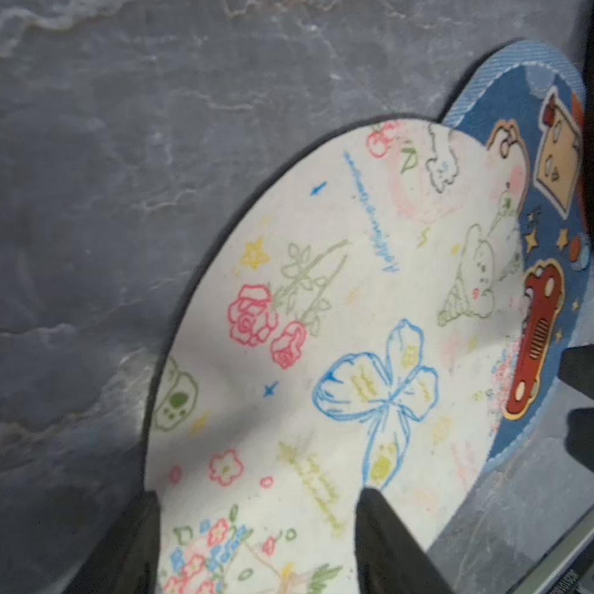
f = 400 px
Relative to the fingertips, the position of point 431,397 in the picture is higher.
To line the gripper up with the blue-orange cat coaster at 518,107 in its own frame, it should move 0.109 metres right and 0.076 metres up.
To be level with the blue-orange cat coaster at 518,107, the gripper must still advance 0.111 metres.
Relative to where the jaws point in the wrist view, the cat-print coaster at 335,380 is 0.007 metres up.
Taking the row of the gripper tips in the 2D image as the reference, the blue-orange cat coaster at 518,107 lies above it.
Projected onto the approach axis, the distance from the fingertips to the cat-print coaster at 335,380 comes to 0.038 metres.
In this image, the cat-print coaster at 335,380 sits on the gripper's right.
